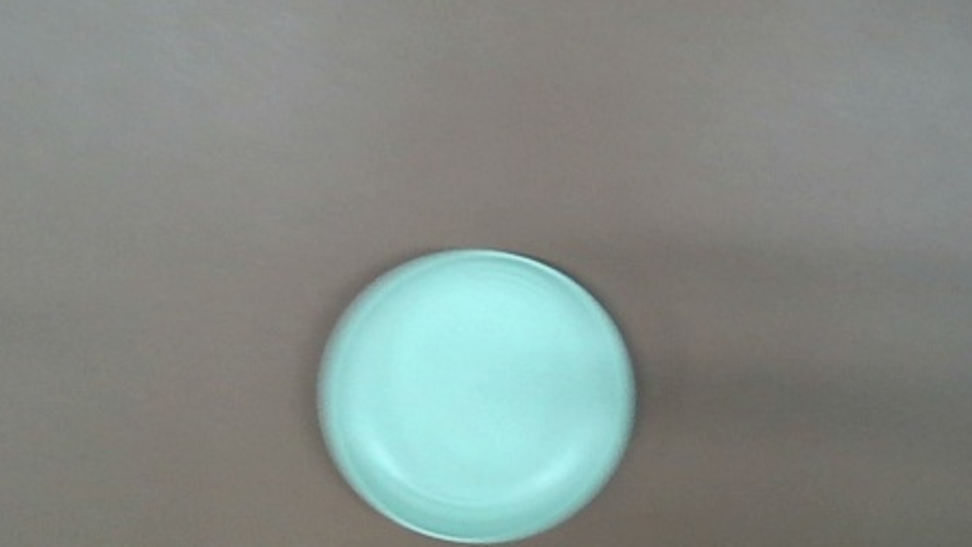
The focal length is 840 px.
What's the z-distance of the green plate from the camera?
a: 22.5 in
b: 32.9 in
a
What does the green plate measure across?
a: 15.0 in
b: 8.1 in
b
